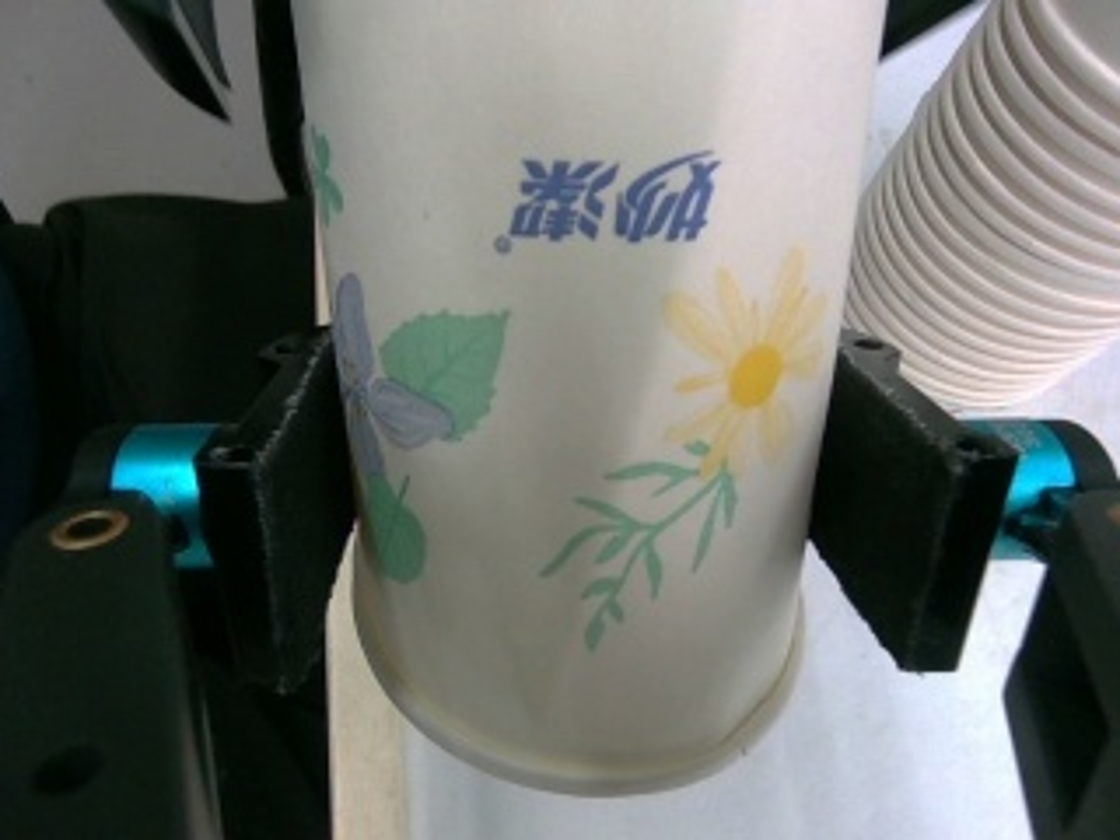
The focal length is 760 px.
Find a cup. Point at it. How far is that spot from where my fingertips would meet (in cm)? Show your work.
Where the fingertips would meet: at (570, 463), depth ~ 11.2 cm
Cup: at (586, 159), depth ~ 6.3 cm
Forward = object depth - fingertip depth = 6.3 - 11.2 = -4.9 cm
Right of the fingertips ~ -0.3 cm
Down from the fingertips ~ -2.8 cm
Straight-line distance = sqrt(forward**2 + right**2 + down**2) = sqrt((-4.9)**2 + (-0.3)**2 + (-2.8)**2) = 5.7 cm
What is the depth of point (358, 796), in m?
0.162
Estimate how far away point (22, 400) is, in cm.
26.7
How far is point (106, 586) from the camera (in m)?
0.063
